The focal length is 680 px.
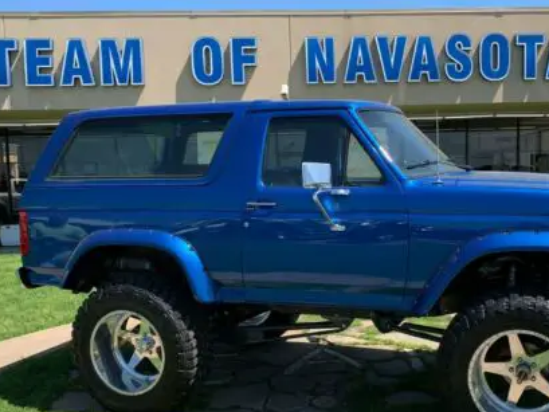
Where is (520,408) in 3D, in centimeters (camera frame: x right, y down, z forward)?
(143, 118, 379)

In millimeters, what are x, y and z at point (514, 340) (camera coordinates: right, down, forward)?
(1368, 764, 3728)

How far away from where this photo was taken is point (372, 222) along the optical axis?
3990mm

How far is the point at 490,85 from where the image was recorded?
42.3 feet

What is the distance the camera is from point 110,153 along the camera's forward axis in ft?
15.9

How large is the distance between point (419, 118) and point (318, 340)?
9.10 metres

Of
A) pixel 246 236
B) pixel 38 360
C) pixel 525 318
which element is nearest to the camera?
pixel 525 318

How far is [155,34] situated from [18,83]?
277cm

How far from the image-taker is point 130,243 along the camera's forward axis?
14.8 ft

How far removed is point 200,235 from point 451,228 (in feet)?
5.26

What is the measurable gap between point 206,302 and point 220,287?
5.9 inches

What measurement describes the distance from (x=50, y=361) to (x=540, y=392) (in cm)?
415

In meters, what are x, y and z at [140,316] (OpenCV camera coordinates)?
(-0.88, 0.72, 4.52)

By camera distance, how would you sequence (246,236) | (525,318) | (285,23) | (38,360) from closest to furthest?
(525,318) → (246,236) → (38,360) → (285,23)

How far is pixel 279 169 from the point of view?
435cm

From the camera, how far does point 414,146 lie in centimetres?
452

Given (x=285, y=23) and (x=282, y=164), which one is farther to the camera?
(x=285, y=23)

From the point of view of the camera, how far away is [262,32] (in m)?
13.3

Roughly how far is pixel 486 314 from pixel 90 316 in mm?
2613

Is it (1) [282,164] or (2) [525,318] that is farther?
(1) [282,164]

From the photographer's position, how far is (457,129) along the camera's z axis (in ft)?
59.4

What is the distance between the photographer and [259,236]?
4260mm

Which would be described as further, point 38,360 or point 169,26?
point 169,26
